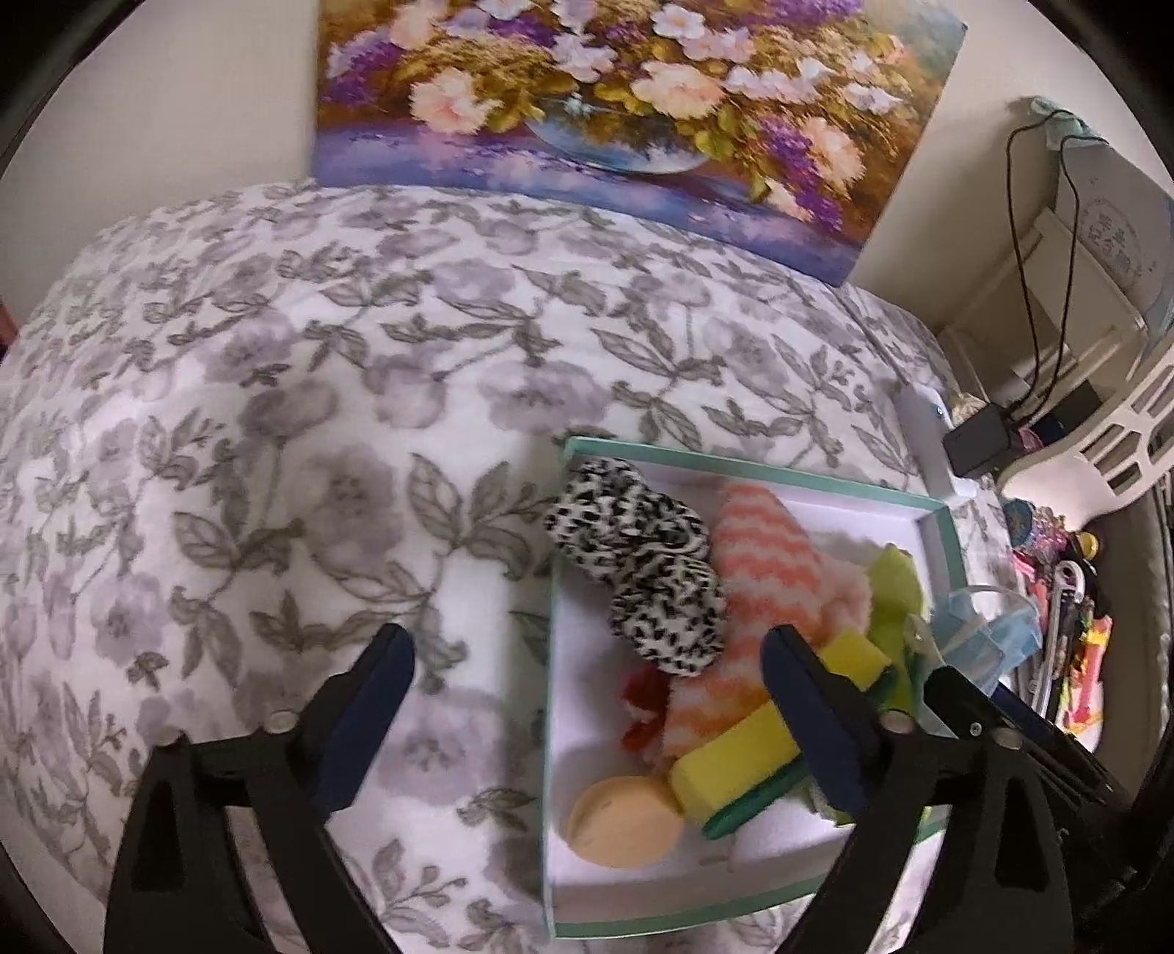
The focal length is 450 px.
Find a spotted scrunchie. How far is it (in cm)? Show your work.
Position in the image: (629, 534)
Opposite edges: (612, 586), (704, 526)
Apparent size = √((704 − 612)² + (586 − 526)²) = 110 px
True size ≈ 4.6 cm
Depth = focal length × true size ÷ apparent size = 450 × 4.6 ÷ 110 = 18.8 cm
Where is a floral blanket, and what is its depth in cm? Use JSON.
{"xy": [287, 419], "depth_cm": 22.3}
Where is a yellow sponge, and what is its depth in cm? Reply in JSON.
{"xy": [743, 756], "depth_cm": 13.1}
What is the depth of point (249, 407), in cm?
22.0
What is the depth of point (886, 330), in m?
0.405
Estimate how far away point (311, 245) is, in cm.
29.0
